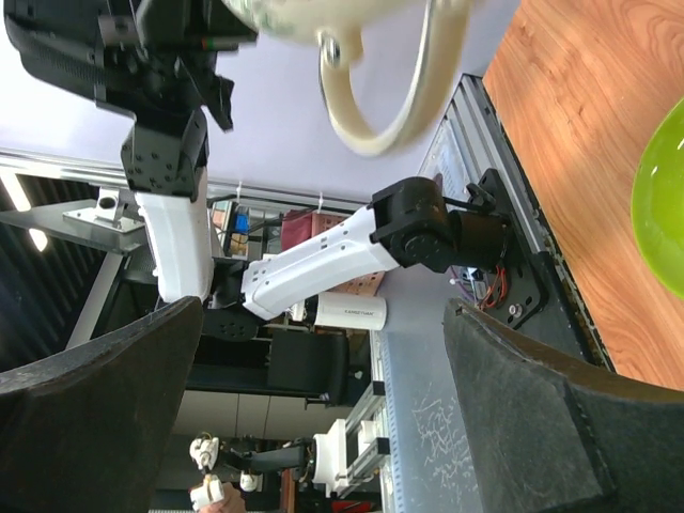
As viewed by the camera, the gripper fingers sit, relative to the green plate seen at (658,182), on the left.
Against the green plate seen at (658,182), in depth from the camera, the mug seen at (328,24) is closer.
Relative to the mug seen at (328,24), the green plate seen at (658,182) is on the right in the image.
